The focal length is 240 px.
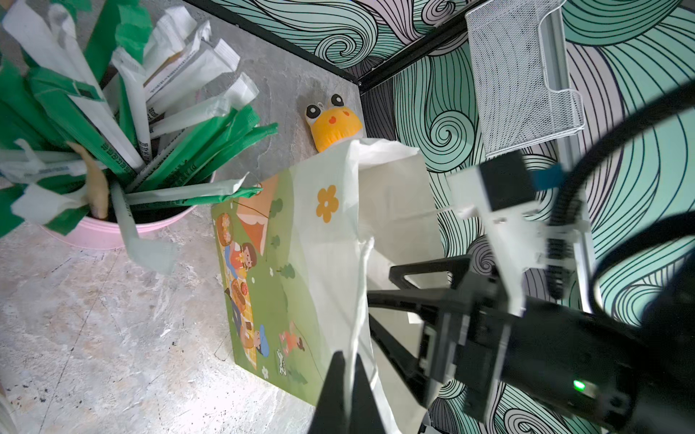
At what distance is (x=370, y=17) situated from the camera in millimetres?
525

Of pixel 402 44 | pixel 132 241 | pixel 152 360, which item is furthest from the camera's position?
pixel 402 44

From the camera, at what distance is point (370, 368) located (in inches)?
3.73

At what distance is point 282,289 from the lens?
20.6 cm

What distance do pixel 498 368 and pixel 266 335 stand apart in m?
0.200

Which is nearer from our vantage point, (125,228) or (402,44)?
(125,228)

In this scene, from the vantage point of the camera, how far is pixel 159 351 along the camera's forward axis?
280 mm

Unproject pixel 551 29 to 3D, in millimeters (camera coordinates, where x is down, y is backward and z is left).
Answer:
(-329, -440, -379)

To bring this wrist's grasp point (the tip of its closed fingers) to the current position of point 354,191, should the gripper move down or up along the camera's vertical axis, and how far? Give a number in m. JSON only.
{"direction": "up", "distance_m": 0.068}

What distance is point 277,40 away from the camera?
0.501 metres

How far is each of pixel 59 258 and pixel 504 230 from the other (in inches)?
15.07

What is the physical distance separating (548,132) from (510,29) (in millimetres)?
194

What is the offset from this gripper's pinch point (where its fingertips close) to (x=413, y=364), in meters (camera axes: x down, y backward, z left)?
(0.033, -0.061, -0.046)

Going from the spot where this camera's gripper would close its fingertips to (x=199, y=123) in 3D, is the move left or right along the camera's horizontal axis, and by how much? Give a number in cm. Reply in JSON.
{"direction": "left", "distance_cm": 9.6}

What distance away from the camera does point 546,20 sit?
17.22 inches

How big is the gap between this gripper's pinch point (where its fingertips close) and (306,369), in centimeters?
11.7

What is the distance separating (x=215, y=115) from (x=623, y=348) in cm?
26.2

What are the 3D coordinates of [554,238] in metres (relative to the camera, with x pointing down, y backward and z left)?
(0.008, -0.149, -0.130)

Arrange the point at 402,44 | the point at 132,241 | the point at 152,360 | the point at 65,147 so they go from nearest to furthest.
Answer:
1. the point at 132,241
2. the point at 65,147
3. the point at 152,360
4. the point at 402,44

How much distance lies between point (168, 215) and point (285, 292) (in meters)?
0.105

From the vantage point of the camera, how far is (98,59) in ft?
0.476

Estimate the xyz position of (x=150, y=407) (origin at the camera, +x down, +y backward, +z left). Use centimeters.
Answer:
(19.0, -26.7, 21.2)

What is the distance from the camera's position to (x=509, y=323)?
139mm

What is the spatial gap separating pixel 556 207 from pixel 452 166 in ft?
1.733

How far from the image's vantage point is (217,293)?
335 mm

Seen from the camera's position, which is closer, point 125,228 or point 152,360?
point 125,228

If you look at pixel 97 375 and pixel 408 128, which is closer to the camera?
pixel 97 375
